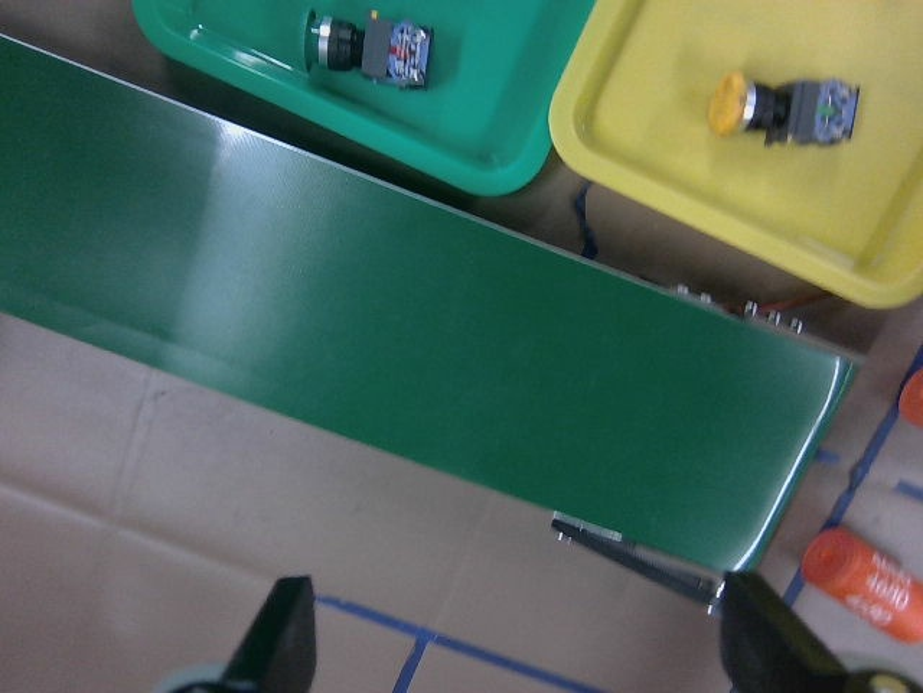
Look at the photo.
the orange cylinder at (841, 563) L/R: right
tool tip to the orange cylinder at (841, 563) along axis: 28.9 cm
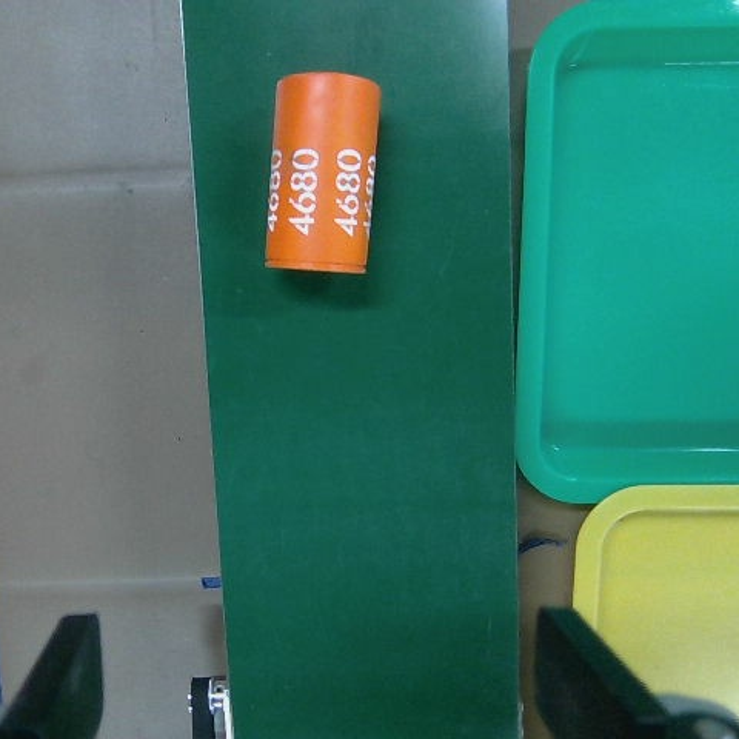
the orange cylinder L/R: right
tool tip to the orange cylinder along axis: 15.4 cm
